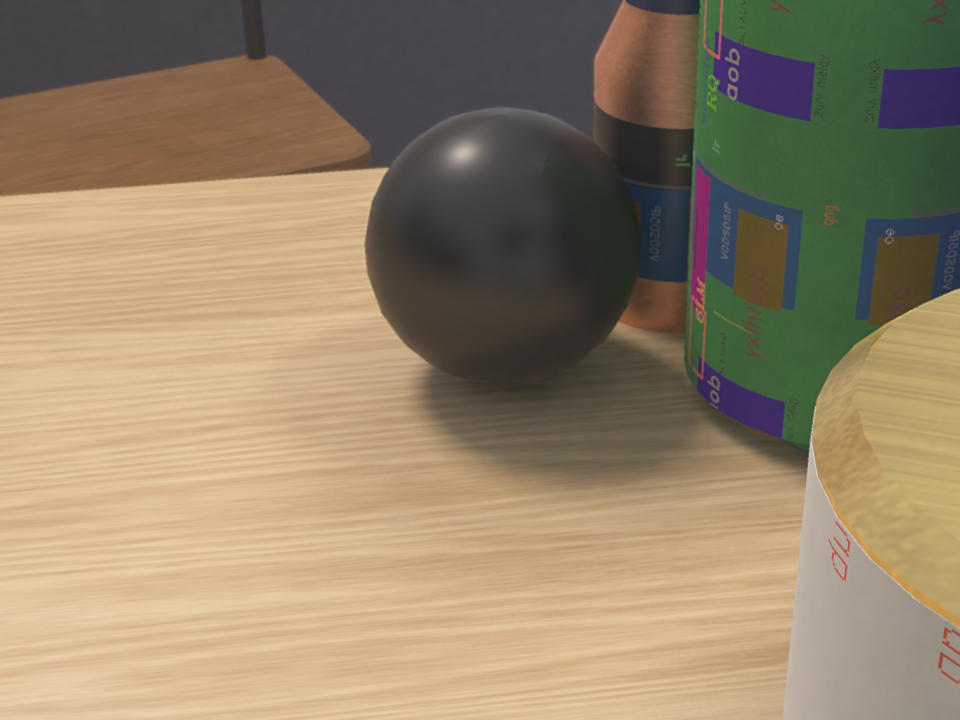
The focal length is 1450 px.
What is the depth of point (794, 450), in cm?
33.0
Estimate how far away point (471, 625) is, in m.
0.283
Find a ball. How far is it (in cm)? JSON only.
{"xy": [503, 246], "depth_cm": 31.7}
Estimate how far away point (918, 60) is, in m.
0.273
